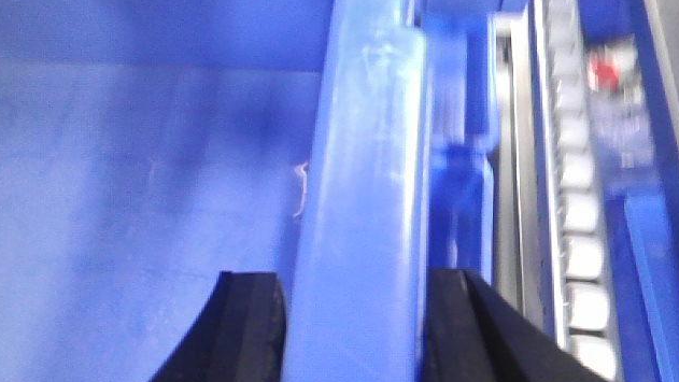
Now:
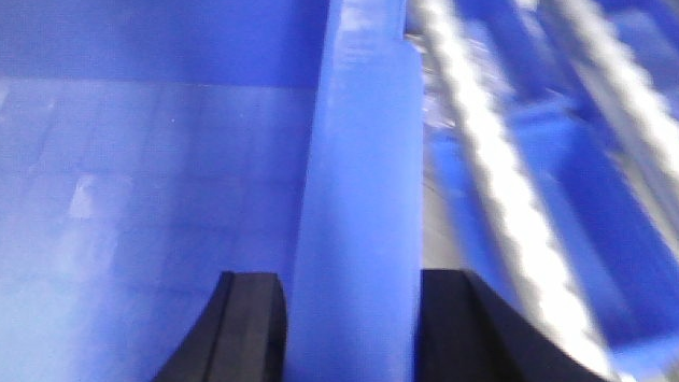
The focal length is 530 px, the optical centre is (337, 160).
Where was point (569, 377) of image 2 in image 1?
on the gripper
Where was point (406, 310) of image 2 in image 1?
moved
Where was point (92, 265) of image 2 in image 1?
[175, 262]
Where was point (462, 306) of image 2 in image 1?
on the gripper
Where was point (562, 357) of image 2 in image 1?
on the gripper
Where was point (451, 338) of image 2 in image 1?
on the gripper
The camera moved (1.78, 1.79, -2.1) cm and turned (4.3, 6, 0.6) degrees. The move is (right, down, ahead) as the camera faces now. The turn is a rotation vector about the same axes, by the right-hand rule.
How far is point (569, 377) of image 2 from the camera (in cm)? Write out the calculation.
Same point in image 1: it moves with the camera, so can't triangulate
Depth by eye ≈ 7.4 cm
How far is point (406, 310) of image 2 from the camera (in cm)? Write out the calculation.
Same point in image 1: it moved, so can't triangulate
Depth by eye ≈ 9.8 cm
